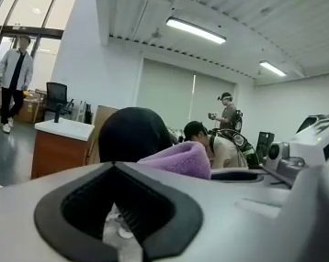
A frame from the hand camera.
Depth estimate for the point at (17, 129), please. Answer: roughly 146.4 cm
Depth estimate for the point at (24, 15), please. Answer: roughly 181.3 cm
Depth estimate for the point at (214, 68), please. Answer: roughly 444.7 cm
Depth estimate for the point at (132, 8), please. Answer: roughly 192.1 cm
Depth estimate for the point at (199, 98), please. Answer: roughly 449.5 cm
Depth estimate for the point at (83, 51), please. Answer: roughly 273.5 cm
